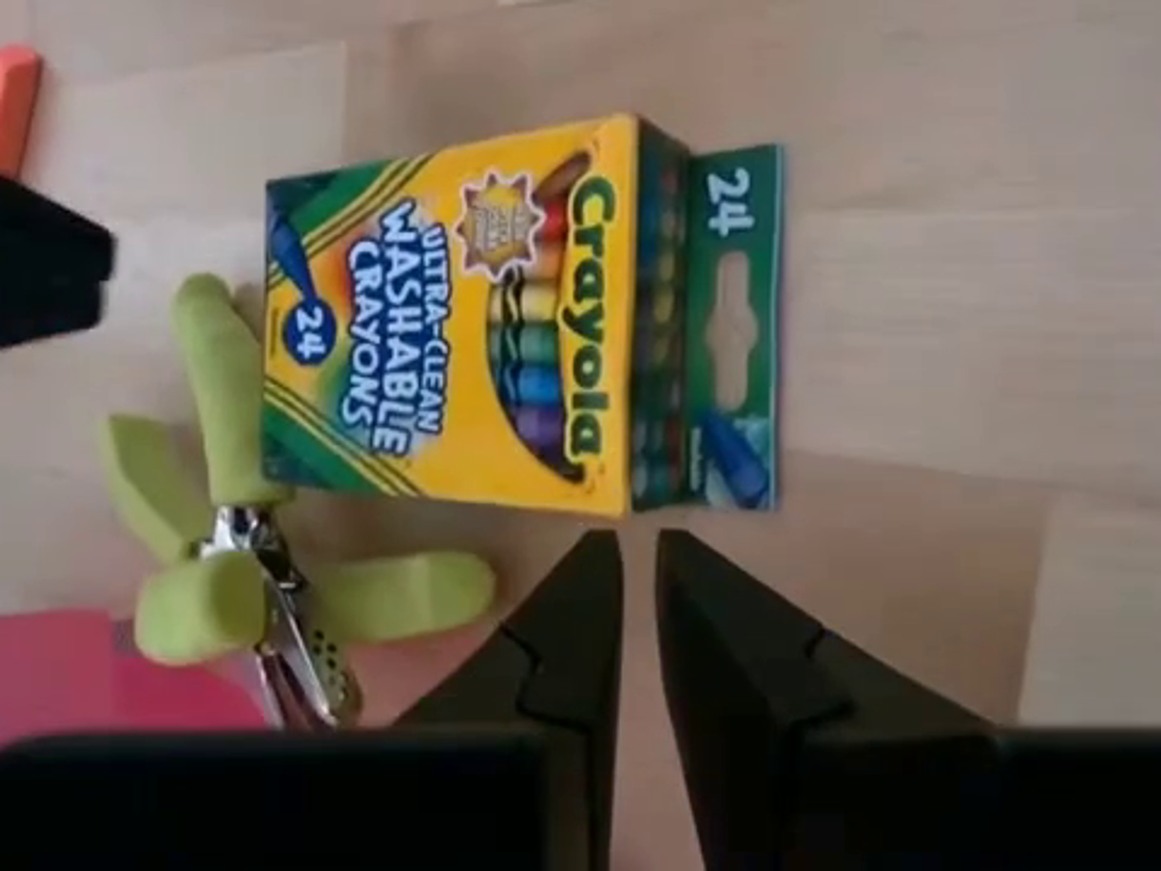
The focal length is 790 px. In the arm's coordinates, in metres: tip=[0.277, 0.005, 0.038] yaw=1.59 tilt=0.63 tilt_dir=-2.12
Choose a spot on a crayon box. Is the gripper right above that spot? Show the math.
Crayon box: at (494, 301)
Where the gripper would land: (767, 518)
Error right in the picture ≈ -0.047 m
Error up in the picture ≈ 0.043 m
Picture right, in the arm's axes = (cos(yaw), sin(yaw)) = (cos(1.59), sin(1.59)) = (-0.019, 1.000)
Picture up, in the arm's axes = (-sin(yaw), cos(yaw)) = (-1.000, -0.019)
Move = error right · picture right + error up · picture up = -0.047 · (-0.019, 1.000) + 0.043 · (-1.000, -0.019) = (-0.042, -0.048) m
Target = tip + move = (0.277, 0.005) + (-0.042, -0.048) = (0.235, -0.043) m
Length of the move = √((-0.042)² + (-0.048)²) = 0.064 m
Lined up (within 0.02 m)? 0.064 ≥ 0.02, so no
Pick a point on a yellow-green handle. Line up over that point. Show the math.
Yellow-green handle: at (221, 352)
Where the gripper would land: (767, 518)
Error right in the picture ≈ -0.145 m
Error up in the picture ≈ 0.036 m
Picture right, in the arm's axes = (cos(yaw), sin(yaw)) = (cos(1.59), sin(1.59)) = (-0.019, 1.000)
Picture up, in the arm's axes = (-sin(yaw), cos(yaw)) = (-1.000, -0.019)
Move = error right · picture right + error up · picture up = -0.145 · (-0.019, 1.000) + 0.036 · (-1.000, -0.019) = (-0.033, -0.146) m
Target = tip + move = (0.277, 0.005) + (-0.033, -0.146) = (0.244, -0.141) m
Length of the move = √((-0.033)² + (-0.146)²) = 0.150 m
Lined up before the move (within 0.02 m)? 0.150 ≥ 0.02, so no
